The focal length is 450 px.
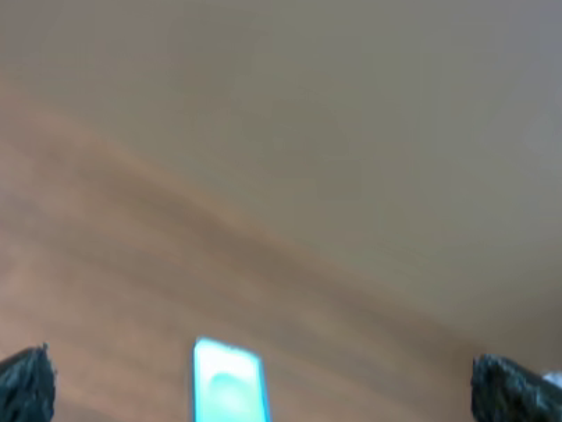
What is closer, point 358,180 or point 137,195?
point 137,195

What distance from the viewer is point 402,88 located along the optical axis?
1.926 feet

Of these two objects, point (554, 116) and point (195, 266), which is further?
point (554, 116)

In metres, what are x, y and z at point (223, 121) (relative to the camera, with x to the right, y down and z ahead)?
(-0.077, -0.118, 0.600)

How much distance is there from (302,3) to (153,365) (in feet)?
1.402

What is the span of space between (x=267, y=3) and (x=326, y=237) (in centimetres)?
33.9

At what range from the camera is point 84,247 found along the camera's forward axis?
0.420 metres

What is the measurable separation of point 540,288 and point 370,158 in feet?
1.295

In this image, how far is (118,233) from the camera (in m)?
0.467

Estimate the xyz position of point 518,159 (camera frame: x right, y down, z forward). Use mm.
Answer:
(336, -73, 642)

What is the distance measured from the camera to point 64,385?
30.5cm

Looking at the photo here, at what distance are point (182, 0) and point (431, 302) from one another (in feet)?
1.956

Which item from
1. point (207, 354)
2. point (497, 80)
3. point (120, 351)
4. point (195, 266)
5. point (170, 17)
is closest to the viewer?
point (120, 351)

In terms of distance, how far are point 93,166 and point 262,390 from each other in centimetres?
32.4

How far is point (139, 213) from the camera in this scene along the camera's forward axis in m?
0.515

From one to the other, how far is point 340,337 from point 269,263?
0.131m

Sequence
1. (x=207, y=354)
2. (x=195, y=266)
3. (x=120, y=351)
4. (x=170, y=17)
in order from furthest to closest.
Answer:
(x=170, y=17), (x=195, y=266), (x=207, y=354), (x=120, y=351)

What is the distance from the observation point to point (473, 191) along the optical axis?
26.16 inches

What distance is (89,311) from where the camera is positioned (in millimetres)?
367

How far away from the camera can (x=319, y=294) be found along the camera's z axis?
2.017 ft

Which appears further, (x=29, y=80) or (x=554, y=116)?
(x=554, y=116)

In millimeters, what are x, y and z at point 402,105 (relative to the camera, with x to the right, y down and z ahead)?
(160, -139, 598)

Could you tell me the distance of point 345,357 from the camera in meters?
0.534
